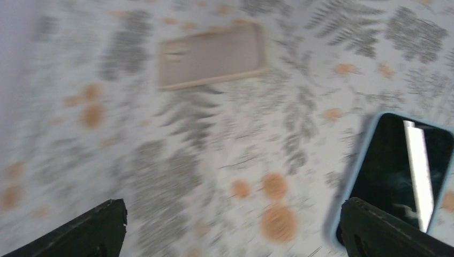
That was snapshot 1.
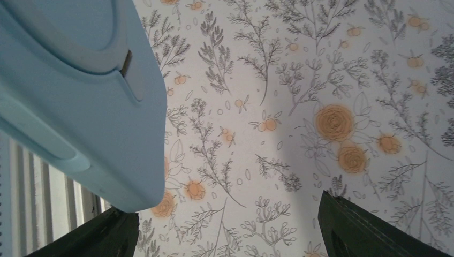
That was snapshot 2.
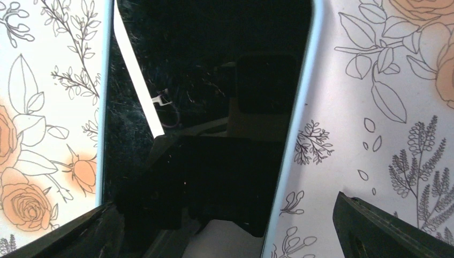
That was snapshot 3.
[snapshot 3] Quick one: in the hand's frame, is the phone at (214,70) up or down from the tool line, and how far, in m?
Up 0.054 meters
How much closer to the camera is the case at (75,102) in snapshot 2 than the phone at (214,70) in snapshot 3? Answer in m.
0.037 meters
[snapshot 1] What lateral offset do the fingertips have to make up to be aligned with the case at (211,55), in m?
Left 0.028 meters
